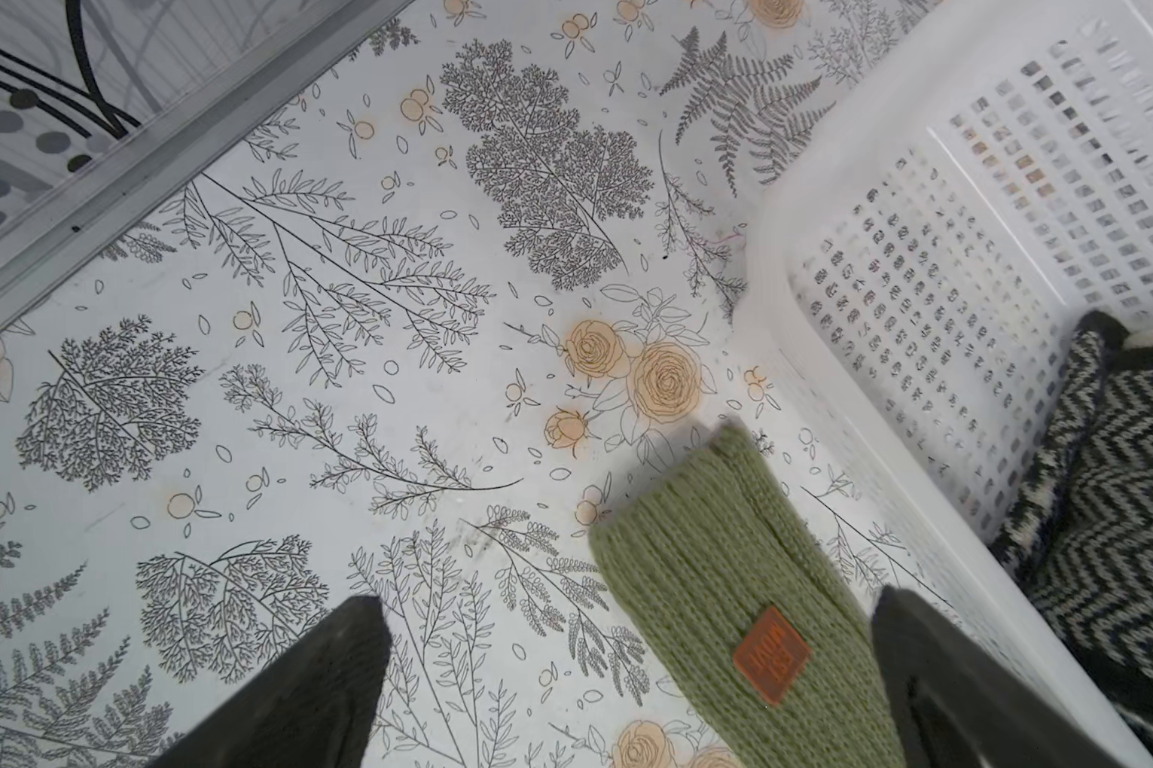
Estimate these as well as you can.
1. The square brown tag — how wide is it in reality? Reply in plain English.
The estimated width of the square brown tag is 3.2 cm.
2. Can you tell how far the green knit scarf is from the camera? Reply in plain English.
The depth of the green knit scarf is 24.9 cm.
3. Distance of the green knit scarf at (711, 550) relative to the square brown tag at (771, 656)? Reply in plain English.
The real-world distance between the square brown tag at (771, 656) and the green knit scarf at (711, 550) is approximately 5.6 cm.
